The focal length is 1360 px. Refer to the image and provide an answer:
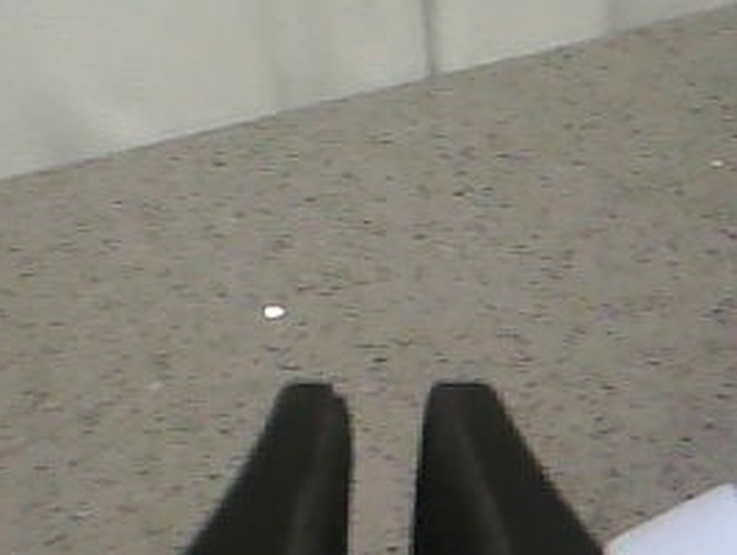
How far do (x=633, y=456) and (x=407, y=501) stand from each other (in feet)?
0.242

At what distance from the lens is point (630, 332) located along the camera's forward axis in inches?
19.01

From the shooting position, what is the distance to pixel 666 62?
61.8 centimetres

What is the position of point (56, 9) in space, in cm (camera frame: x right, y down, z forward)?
(-12.3, -10.5, 52.8)

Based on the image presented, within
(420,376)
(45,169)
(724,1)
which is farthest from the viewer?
(724,1)

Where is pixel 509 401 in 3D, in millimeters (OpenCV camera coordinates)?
(47, 40, 459)

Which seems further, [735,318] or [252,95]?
[252,95]

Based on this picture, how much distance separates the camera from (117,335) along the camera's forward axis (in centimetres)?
48.7

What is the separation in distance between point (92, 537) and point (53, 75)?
20.5cm

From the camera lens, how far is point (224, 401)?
1.512ft

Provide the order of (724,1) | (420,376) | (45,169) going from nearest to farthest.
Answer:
(420,376) < (45,169) < (724,1)

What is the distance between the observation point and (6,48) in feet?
1.743

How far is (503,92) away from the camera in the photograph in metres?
0.600

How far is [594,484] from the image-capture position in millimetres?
433

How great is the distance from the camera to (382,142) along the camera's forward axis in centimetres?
57.2

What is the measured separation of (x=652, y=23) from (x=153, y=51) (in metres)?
0.245

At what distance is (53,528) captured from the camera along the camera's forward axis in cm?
42.3

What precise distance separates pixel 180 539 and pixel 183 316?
0.098 m

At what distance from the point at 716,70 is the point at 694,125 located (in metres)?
0.047

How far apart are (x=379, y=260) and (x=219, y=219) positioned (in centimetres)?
6.8

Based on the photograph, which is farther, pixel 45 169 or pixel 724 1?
pixel 724 1

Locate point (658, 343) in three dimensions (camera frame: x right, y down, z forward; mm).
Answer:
(101, 23, 479)
